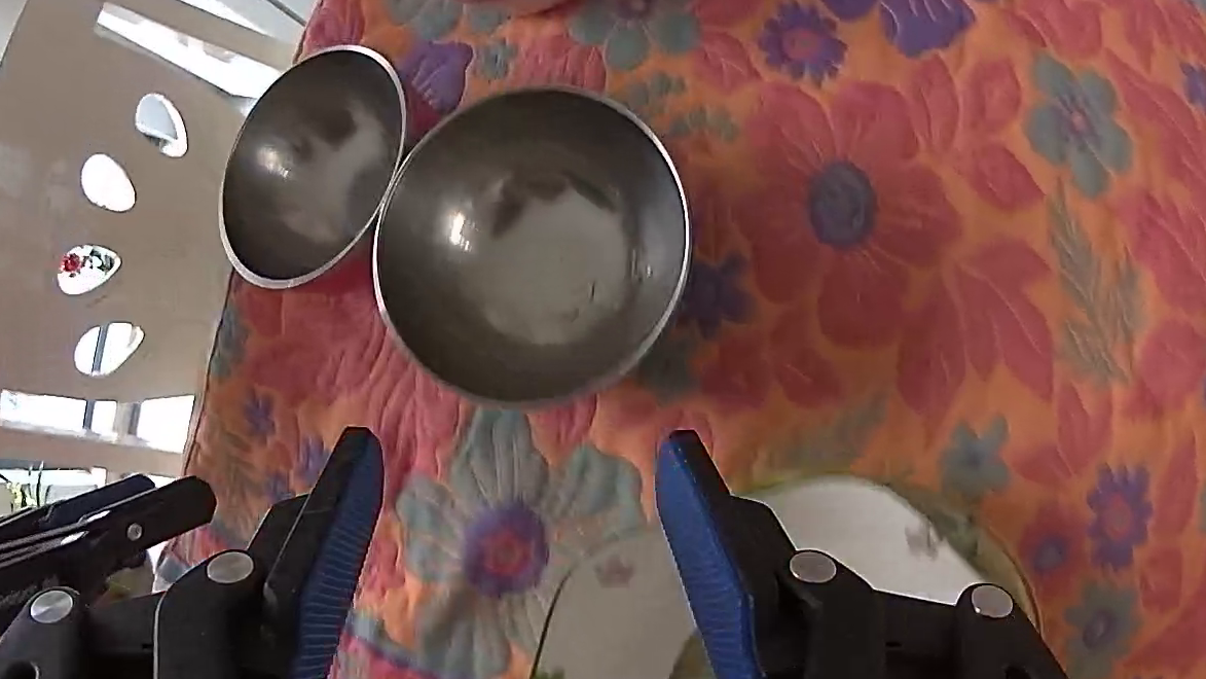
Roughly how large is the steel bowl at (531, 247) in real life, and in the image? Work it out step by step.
Actual size ≈ 10.7 cm
Edge pixels: (532, 88), (532, 404)
Apparent size = 404 − 88 = 316 px
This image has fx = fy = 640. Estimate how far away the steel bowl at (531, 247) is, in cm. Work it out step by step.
Distance = focal length × actual size / apparent size = 640 × 10.7 / 316 = 21.7 cm
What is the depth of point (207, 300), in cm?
42.4
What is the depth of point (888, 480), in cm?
19.2
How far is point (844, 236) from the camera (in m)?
0.214
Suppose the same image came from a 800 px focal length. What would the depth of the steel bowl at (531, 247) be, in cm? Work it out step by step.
Distance = focal length × actual size / apparent size = 800 × 10.7 / 316 = 27.1 cm
